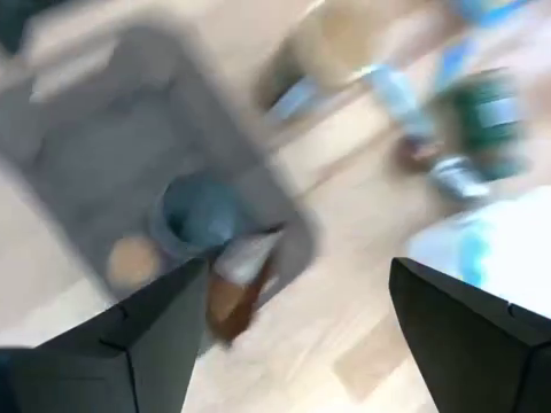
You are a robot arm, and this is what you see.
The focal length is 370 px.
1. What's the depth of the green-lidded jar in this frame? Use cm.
35.5 centimetres.
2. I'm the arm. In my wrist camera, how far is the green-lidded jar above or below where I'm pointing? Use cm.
Up 3.3 centimetres.
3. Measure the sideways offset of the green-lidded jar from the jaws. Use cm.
Right 20.3 centimetres.
